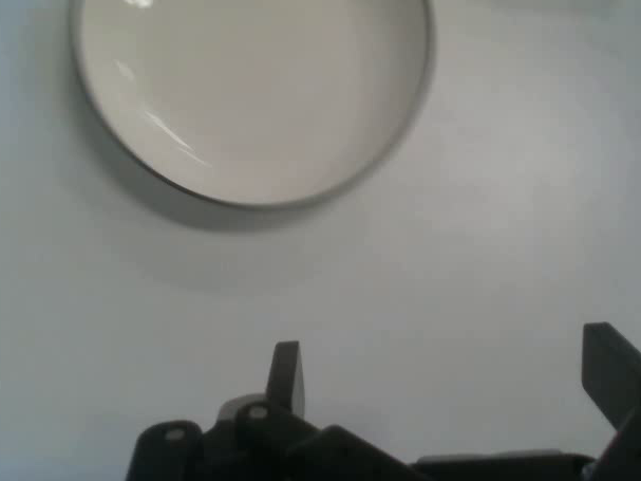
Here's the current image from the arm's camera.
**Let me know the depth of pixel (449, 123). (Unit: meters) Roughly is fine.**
About 0.37 m

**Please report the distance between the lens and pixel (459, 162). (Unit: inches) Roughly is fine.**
About 14 in

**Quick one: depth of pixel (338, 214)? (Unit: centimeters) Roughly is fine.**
About 36 cm

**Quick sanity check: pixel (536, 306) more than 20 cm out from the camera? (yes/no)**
Yes

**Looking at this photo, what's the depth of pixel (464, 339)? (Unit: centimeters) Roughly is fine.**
About 35 cm

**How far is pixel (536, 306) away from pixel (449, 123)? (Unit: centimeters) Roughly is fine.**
About 12 cm

